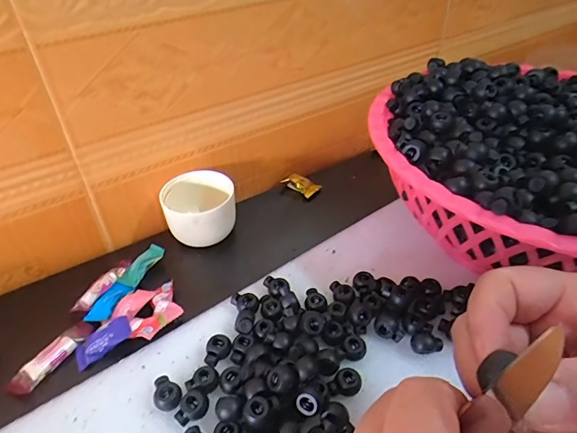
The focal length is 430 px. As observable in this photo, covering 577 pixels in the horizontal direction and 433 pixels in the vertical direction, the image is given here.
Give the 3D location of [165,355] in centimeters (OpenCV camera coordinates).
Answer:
(-9.0, 10.2, 31.6)

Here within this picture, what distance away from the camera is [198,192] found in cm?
43.7

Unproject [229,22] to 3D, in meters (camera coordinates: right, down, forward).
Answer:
(-0.052, -0.173, 0.384)

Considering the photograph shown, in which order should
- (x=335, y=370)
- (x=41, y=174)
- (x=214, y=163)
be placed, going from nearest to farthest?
(x=335, y=370)
(x=41, y=174)
(x=214, y=163)

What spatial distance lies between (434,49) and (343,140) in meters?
0.174

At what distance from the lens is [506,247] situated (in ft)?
0.936

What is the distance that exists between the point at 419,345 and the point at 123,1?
33.3 cm

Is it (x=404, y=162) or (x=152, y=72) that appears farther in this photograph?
(x=152, y=72)

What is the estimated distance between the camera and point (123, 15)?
1.070ft

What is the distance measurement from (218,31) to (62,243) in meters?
0.237

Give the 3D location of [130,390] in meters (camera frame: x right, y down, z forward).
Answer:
(-0.108, 0.119, 0.297)

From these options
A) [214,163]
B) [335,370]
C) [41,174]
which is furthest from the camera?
[214,163]

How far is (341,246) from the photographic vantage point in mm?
400

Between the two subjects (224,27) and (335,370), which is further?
(224,27)

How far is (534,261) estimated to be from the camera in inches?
11.10

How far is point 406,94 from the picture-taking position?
0.391 m

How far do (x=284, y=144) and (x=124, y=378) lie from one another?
0.290 meters

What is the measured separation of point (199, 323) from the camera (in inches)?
13.34

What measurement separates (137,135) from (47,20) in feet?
0.361

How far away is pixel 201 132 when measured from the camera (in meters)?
0.420

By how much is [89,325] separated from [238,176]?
0.209m

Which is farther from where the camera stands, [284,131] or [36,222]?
[284,131]

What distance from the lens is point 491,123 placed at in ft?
1.105
